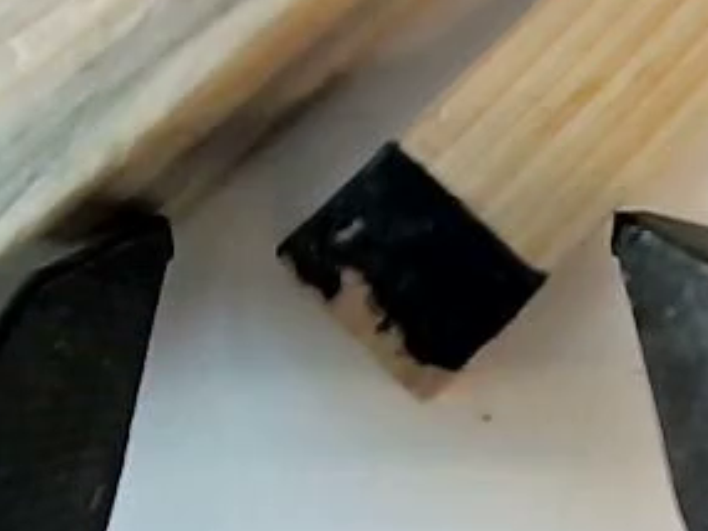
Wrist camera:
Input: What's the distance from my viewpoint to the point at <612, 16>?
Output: It's roughly 3.6 inches from the lens.
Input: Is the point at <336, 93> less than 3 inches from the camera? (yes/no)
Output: No.
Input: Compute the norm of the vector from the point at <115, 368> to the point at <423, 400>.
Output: About 1.4 inches, straight-line.
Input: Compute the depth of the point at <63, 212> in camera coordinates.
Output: The depth is 3.5 inches.
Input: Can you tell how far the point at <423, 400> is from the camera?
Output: The point at <423, 400> sits about 3.8 inches away.
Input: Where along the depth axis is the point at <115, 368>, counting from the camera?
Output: 3.5 inches or so.
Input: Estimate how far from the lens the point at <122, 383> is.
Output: Approximately 3.6 inches.
